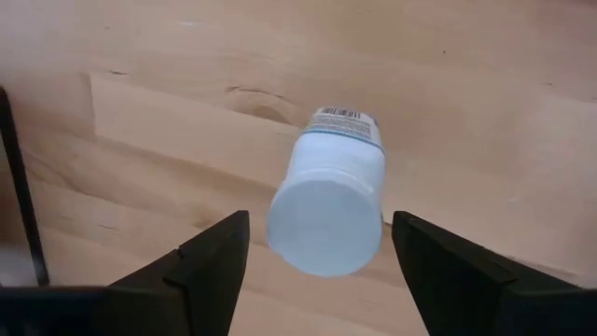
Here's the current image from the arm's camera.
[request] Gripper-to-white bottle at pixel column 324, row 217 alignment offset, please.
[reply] 0.1cm left / 0.7cm up
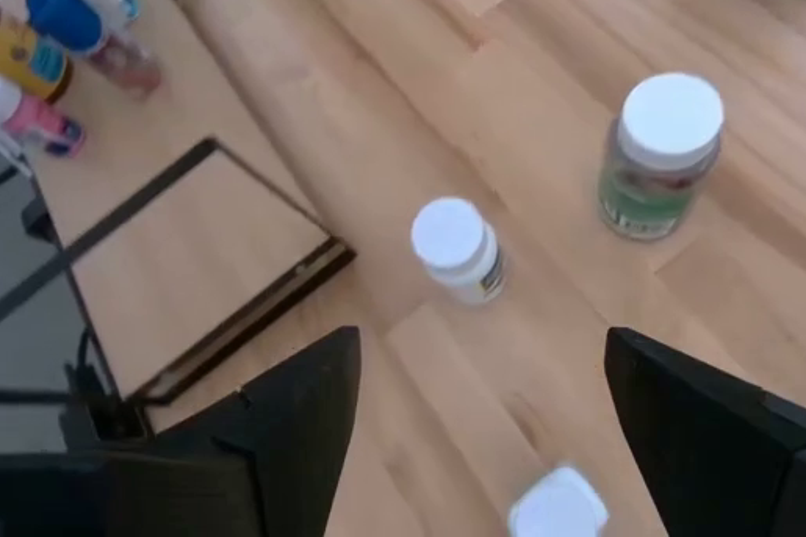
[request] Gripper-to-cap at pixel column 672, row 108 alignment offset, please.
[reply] 11.1cm right / 3.7cm up
